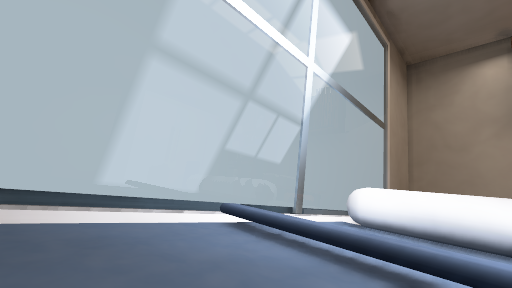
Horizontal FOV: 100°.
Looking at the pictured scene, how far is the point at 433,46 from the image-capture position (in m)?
2.855

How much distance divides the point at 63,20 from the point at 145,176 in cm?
48.1

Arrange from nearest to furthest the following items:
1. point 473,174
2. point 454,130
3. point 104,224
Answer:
point 104,224, point 473,174, point 454,130

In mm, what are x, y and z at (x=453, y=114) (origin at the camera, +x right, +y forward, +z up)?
(2533, 2766, 378)

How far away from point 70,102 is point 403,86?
371.1 cm

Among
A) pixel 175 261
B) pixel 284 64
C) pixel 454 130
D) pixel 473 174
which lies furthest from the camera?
pixel 454 130

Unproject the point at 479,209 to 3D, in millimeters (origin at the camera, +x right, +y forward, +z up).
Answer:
(673, 650, -197)

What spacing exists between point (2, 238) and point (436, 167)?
3.634m

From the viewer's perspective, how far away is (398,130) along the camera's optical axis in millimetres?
2785

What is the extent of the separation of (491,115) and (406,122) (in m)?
0.823

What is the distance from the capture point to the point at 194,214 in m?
0.756

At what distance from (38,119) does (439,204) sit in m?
1.196

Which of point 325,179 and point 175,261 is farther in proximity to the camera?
point 325,179

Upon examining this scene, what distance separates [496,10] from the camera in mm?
2254

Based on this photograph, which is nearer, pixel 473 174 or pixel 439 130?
pixel 473 174

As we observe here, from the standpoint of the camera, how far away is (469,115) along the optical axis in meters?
2.653

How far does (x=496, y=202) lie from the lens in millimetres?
645

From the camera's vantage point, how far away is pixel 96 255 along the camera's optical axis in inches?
10.12

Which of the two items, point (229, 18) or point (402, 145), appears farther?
point (402, 145)

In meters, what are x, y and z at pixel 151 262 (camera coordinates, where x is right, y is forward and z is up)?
(-0.125, 0.257, -0.141)

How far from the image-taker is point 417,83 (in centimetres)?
314.4

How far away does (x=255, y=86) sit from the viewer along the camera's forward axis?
1.054 metres

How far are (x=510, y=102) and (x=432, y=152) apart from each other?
893mm
